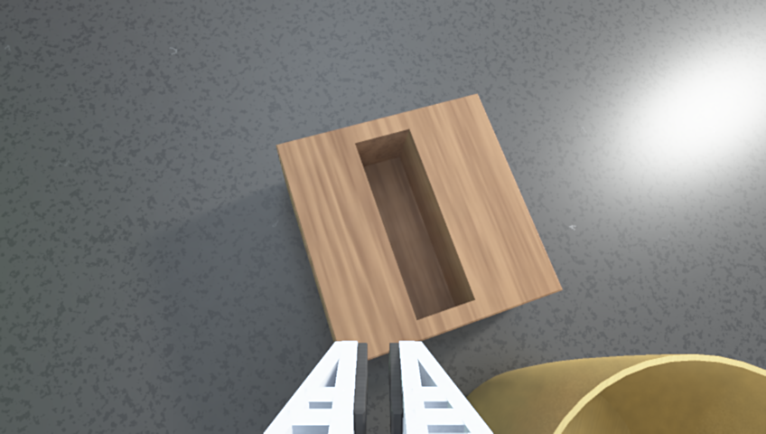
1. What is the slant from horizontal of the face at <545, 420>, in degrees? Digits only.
90
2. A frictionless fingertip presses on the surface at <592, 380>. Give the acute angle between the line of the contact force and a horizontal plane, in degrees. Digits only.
1
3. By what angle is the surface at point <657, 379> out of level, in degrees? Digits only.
87
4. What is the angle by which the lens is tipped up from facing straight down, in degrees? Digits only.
18
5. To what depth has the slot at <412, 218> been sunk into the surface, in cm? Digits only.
2.6
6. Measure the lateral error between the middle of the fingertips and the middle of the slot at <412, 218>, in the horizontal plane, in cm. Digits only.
4.9
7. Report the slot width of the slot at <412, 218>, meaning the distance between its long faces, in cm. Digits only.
2.1
